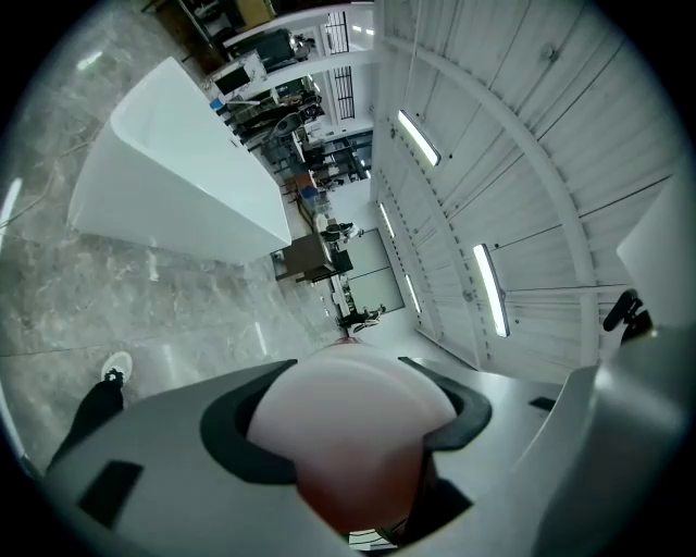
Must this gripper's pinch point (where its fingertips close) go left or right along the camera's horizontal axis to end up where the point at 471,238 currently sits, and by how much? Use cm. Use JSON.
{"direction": "right", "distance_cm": 184.7}

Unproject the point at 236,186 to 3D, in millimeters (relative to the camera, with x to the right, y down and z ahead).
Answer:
(-631, -539, 768)

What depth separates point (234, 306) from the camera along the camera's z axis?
1206 millimetres

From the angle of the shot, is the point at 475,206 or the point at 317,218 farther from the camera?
the point at 317,218

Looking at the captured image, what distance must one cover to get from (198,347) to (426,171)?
12.230 ft

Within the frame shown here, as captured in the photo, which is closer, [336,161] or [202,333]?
[202,333]

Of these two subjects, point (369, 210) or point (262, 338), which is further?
point (369, 210)

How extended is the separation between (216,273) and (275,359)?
0.995 m

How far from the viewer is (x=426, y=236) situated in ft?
11.279

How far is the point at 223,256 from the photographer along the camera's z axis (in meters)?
1.129

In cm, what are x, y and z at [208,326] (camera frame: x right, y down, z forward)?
(-92.0, 31.2, 88.6)

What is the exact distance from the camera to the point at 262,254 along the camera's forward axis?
4.584 feet

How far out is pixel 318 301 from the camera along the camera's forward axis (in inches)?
146.77

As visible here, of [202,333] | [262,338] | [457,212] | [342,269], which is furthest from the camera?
[342,269]

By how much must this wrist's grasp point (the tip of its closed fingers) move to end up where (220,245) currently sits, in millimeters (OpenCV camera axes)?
(-876, -294, 850)

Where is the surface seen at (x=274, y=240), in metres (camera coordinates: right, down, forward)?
(-0.575, -0.315, 1.238)

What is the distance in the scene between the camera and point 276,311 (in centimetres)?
188.4

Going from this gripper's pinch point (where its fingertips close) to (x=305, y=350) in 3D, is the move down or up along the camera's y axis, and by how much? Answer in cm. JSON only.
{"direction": "down", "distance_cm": 97.9}

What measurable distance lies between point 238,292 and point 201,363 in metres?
0.715

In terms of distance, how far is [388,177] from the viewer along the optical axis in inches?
162.94

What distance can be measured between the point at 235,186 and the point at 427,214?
10.962ft

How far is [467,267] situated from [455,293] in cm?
81.2

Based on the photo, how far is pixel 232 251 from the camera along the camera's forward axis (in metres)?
1.120

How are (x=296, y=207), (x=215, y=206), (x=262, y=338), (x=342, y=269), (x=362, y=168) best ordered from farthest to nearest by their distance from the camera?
(x=362, y=168) → (x=296, y=207) → (x=342, y=269) → (x=262, y=338) → (x=215, y=206)

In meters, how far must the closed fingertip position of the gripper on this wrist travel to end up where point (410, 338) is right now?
5.131

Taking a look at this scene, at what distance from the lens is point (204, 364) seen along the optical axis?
75.1 centimetres

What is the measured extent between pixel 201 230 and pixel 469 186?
110.08 inches
